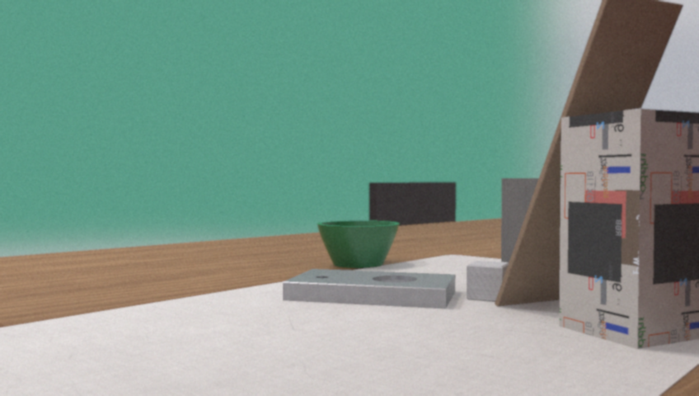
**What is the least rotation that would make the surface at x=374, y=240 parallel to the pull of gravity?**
approx. 21 degrees

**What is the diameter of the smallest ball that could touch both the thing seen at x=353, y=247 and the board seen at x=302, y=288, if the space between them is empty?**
approx. 3.8 inches

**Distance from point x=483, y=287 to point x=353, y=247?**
approx. 7.6 inches

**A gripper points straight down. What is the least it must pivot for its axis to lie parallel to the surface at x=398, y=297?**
approx. 0 degrees

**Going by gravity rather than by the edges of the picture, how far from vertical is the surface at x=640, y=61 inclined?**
approx. 27 degrees

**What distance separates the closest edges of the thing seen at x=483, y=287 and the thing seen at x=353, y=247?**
approx. 6.0 inches

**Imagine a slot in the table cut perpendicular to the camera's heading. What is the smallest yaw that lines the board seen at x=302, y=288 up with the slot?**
approx. 15 degrees

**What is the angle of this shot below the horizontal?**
approx. 2 degrees

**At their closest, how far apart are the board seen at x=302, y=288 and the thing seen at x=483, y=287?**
approx. 0.5 inches

